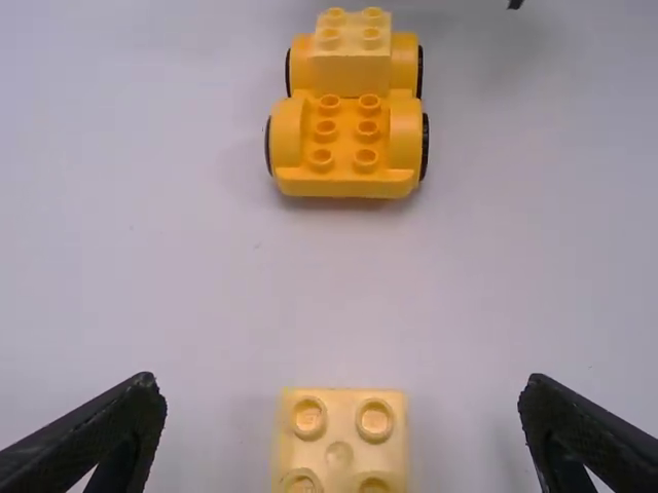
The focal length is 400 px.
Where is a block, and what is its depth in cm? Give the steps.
Position in the image: (344, 452)
Opposite edges: (272, 440), (407, 440)
Apparent span = 407 - 272 = 135 px
Real span ≈ 3.3 cm
Distance from the camera = focal length × real span / apparent span = 400 × 3.3 / 135 = 9.8 cm
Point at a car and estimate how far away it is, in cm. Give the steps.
Position in the image: (349, 175)
Opposite edges: (276, 103), (422, 103)
Apparent span = 422 - 276 = 146 px
Real span ≈ 5.5 cm
Distance from the camera = focal length × real span / apparent span = 400 × 5.5 / 146 = 15.1 cm
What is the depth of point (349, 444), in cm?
9.6
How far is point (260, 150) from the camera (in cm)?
18.5
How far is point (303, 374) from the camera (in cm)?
12.6
